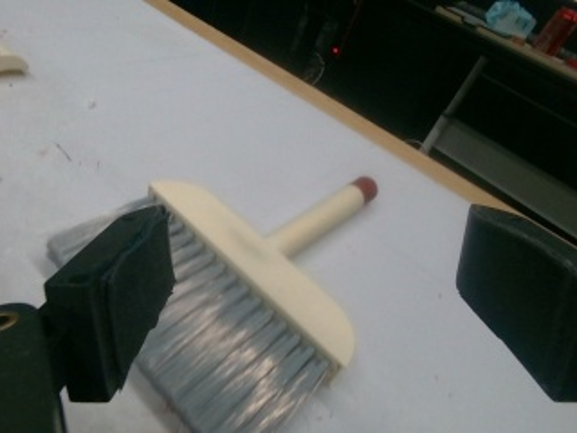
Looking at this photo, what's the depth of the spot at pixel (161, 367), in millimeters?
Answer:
176
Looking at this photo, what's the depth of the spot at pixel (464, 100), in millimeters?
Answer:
1565
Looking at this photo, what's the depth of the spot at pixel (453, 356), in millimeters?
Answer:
255
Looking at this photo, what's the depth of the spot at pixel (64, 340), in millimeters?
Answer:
64
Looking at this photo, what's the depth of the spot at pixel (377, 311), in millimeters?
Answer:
262
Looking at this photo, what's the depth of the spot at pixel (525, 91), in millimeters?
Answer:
1434
